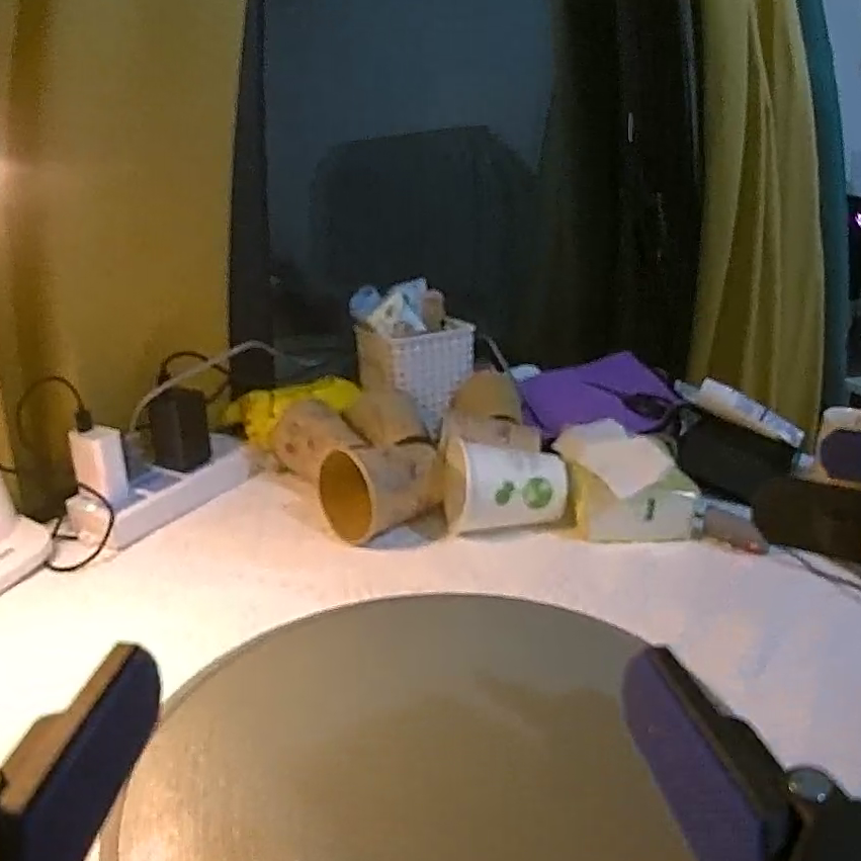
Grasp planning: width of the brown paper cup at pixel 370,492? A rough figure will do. Roughly 59 millimeters.
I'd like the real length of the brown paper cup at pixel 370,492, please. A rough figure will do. Roughly 94 millimeters.
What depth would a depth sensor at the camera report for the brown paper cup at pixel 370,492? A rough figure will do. Roughly 434 millimeters.
